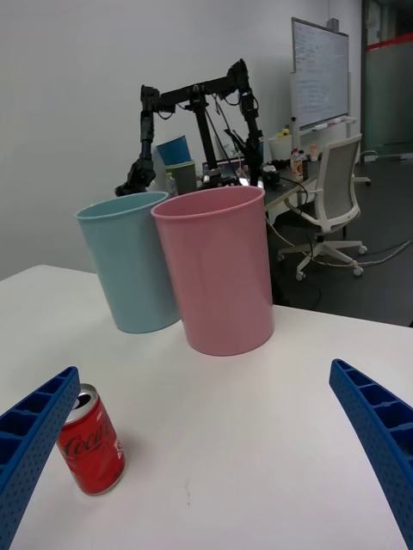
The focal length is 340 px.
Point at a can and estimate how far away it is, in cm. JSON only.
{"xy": [91, 451], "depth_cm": 31.9}
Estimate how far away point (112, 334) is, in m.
0.63
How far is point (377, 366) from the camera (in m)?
0.43
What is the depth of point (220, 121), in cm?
260.0
